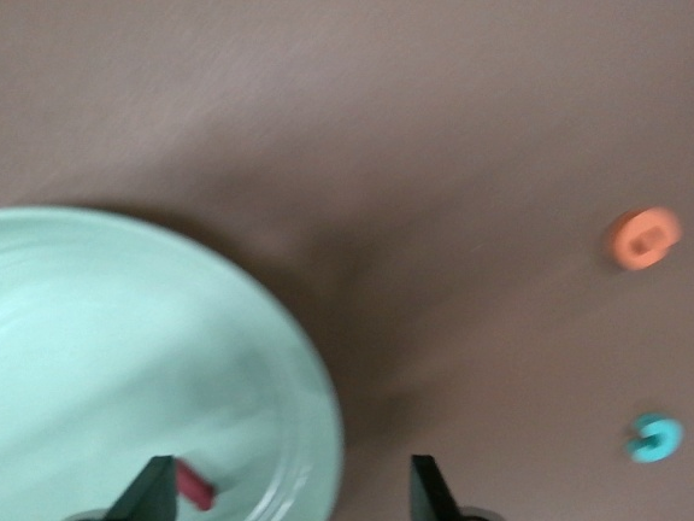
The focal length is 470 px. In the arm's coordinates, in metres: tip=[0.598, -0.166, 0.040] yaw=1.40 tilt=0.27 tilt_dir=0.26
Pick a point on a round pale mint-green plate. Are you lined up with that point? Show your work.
Round pale mint-green plate: pixel (104, 344)
Spot straight below the gripper: (289, 421)
Error right in the picture ~ -0.071 m
Error up in the picture ~ 0.035 m
Picture right, in the arm's axes = (cos(yaw), sin(yaw)) = (cos(1.40), sin(1.40)) = (0.170, 0.985)
Picture up, in the arm's axes = (-sin(yaw), cos(yaw)) = (-0.985, 0.170)
Move = error right * picture right + error up * picture up = -0.071 * (0.170, 0.985) + 0.035 * (-0.985, 0.170) = (-0.047, -0.064) m
Target = tip + move = (0.598, -0.166) + (-0.047, -0.064) = (0.551, -0.230) m
Length of the move = sqrt((-0.047)**2 + (-0.064)**2) = 0.079 m
Lined up (within 0.02 m)? 0.079 >= 0.02, so no
